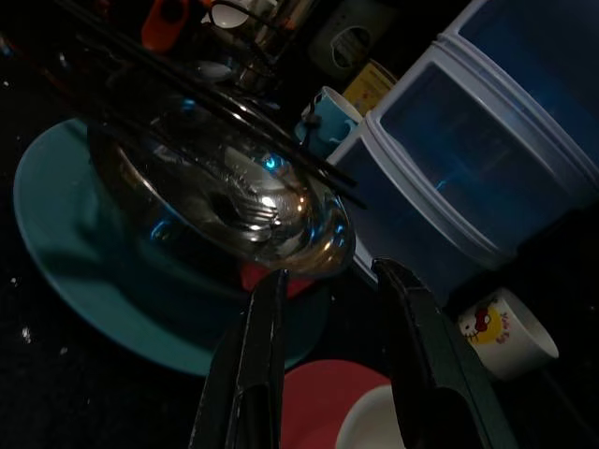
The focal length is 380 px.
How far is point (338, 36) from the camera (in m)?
0.56
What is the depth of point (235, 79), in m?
0.57
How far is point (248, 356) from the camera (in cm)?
7.2
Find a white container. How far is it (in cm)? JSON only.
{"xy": [508, 166], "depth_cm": 35.5}
